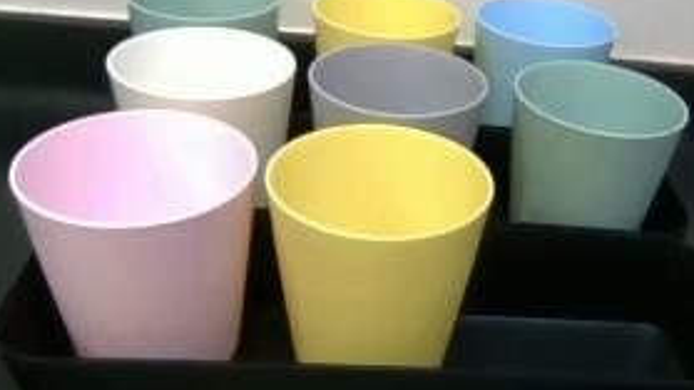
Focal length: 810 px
If an object sitting exactly at the photo's centre swapped places with the pink cup at pixel (135,177), which way would that object move, right or left?
a) left b) right
a
If a zoomed-in crop is centered on the pink cup at pixel (135,177) and I want it on the yellow cup at pixel (379,190) instead, which way do I slide the crop, right or left?
a) right b) left
a
